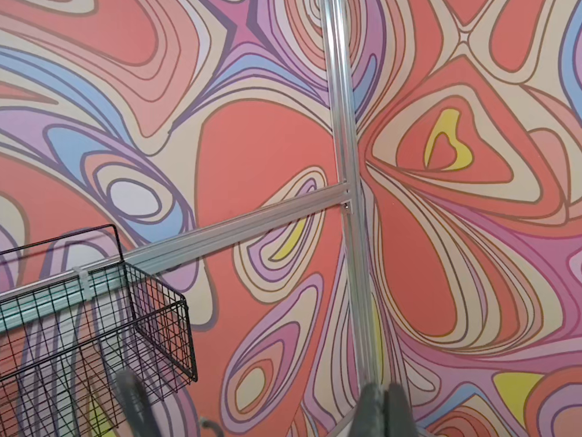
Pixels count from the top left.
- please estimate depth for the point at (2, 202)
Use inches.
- ~19.6 in
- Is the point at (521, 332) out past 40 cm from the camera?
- yes
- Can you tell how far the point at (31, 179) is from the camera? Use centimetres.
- ~51.0 cm
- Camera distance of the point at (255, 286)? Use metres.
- ~0.702 m
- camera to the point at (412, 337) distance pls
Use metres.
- ~0.772 m
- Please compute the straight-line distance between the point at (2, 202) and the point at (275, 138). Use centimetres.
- ~35.3 cm
